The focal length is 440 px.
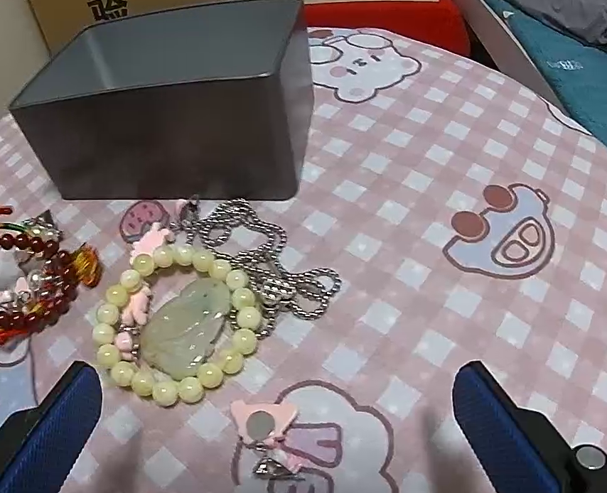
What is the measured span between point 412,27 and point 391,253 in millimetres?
1319

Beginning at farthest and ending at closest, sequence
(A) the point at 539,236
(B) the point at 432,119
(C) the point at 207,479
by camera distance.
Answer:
(B) the point at 432,119, (A) the point at 539,236, (C) the point at 207,479

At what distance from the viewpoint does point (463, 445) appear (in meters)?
0.133

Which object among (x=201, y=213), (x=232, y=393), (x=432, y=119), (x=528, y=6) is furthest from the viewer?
(x=528, y=6)

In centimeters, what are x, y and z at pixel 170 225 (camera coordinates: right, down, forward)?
(-6.4, -1.0, 20.4)

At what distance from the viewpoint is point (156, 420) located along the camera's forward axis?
14.7 cm

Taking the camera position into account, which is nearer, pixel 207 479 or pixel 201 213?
pixel 207 479

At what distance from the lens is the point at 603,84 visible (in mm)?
756

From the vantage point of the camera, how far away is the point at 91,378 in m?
0.102

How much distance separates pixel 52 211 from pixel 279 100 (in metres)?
0.151

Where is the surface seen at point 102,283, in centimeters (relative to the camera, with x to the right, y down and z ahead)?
(-9.3, 1.8, 18.9)

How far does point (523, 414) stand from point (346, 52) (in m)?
0.268

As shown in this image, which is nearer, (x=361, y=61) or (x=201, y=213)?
(x=201, y=213)

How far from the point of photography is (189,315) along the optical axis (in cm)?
16.7

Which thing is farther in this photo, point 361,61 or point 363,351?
point 361,61

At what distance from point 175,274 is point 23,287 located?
0.079 metres

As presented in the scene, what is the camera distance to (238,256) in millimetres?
191

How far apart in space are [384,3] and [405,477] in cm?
139.0

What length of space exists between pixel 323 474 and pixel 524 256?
0.124 metres

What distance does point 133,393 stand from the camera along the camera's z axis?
15.4cm

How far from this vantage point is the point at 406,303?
17.0 cm

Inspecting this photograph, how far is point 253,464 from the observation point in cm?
13.6

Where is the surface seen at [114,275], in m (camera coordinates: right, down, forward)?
(-0.088, 0.014, 0.192)
